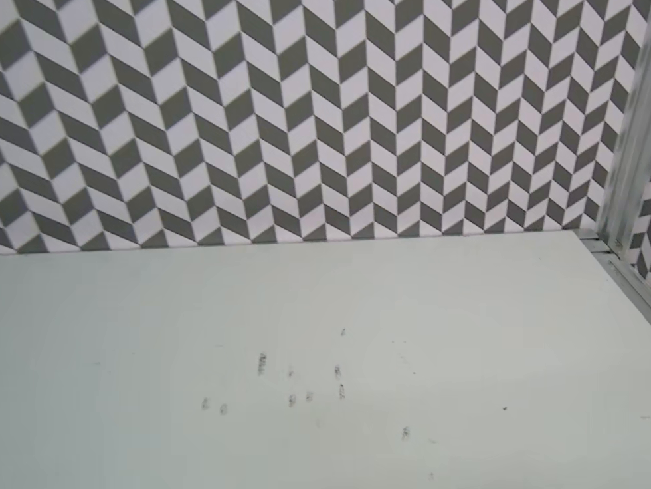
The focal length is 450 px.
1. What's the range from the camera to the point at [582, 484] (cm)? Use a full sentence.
Seen from the camera, the point at [582, 484] lies at a depth of 22.0 centimetres.
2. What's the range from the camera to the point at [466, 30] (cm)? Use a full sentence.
Seen from the camera, the point at [466, 30] lies at a depth of 41.3 centimetres.
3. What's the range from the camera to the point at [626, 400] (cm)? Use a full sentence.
Seen from the camera, the point at [626, 400] lies at a depth of 27.1 centimetres.
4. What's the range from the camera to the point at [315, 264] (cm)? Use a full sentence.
Seen from the camera, the point at [315, 264] lies at a depth of 45.2 centimetres.
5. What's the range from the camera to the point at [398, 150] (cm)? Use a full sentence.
Seen from the camera, the point at [398, 150] lies at a depth of 46.1 centimetres.
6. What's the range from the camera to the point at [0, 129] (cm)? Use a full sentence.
Seen from the camera, the point at [0, 129] lies at a depth of 45.9 centimetres.
